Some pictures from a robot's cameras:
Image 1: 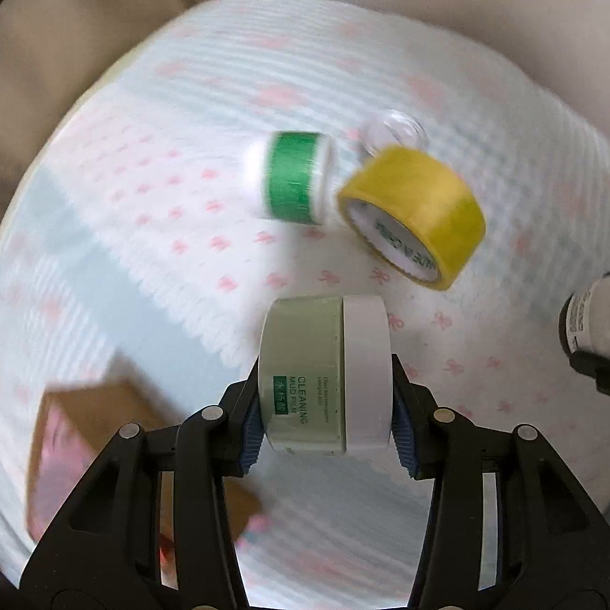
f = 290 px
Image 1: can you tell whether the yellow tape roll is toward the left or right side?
Right.

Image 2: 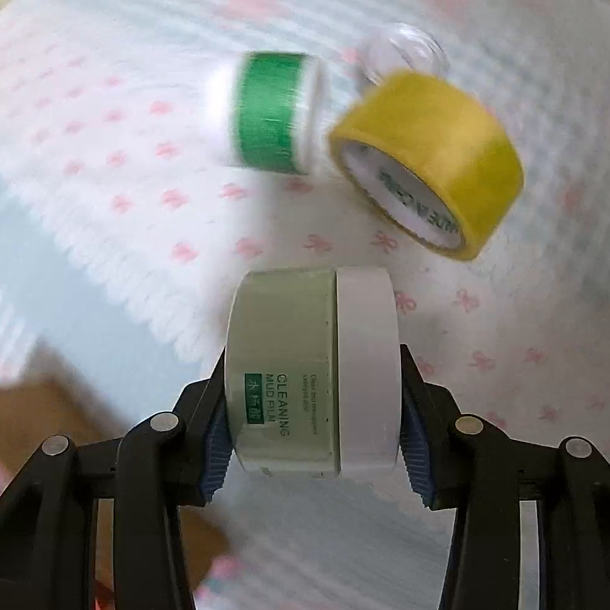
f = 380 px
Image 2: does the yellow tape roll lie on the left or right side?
Right.

